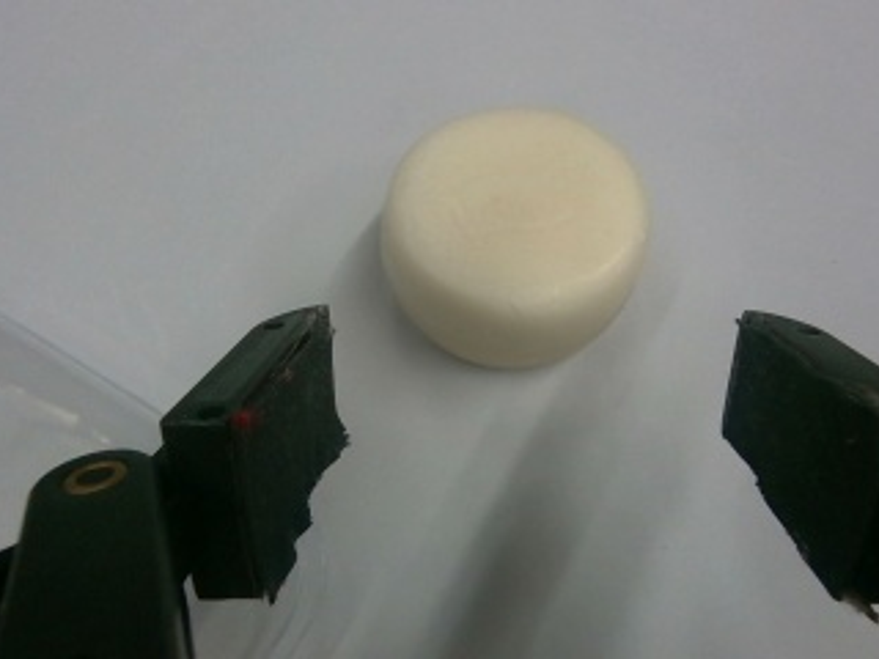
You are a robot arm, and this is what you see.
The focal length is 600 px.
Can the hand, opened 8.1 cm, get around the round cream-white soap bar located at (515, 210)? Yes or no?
Yes
